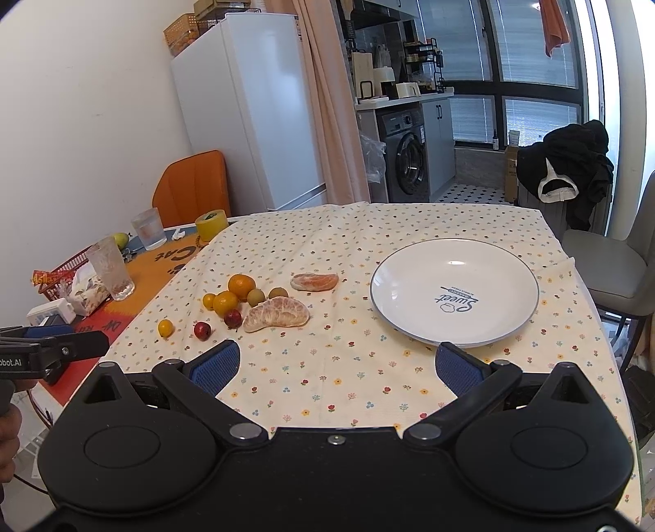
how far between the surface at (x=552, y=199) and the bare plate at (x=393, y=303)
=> 104.5 centimeters
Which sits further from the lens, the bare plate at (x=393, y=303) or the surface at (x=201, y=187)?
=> the surface at (x=201, y=187)
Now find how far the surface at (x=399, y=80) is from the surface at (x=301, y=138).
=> 181.9 centimeters
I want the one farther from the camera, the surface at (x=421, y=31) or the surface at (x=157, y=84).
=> the surface at (x=421, y=31)
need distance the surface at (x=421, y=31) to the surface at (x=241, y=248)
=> 294.0 centimeters
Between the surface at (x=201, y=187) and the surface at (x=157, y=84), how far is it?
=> 62.9 centimeters
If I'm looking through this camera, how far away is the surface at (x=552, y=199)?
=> 97.6 centimeters
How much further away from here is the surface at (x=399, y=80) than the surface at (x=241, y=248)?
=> 179.4 centimeters
